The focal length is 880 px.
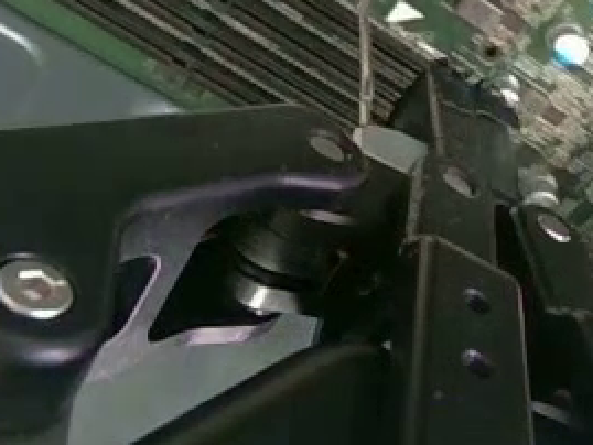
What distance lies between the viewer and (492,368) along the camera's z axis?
0.08m

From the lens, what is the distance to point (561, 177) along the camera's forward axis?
0.23 metres

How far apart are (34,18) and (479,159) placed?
131mm

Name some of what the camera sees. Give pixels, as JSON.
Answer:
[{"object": "thin wire cpu locking lever", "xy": [367, 29]}]

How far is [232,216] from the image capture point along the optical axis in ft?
0.35

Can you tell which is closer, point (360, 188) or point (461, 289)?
point (461, 289)

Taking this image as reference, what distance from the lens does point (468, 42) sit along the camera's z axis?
208mm

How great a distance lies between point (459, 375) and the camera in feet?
0.26

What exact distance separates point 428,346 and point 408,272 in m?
0.01

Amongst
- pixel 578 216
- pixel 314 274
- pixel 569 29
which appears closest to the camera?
pixel 314 274

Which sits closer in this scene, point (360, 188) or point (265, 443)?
point (265, 443)

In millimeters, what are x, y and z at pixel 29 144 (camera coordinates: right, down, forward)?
(-26, -8, 87)

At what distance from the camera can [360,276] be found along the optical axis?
112 millimetres

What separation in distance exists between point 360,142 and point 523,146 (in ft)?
0.36

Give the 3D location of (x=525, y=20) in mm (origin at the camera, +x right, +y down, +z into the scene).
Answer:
(55, -48, 203)

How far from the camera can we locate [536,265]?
11.1cm

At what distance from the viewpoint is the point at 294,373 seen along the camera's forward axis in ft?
0.27

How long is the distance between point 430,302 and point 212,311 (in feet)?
0.11
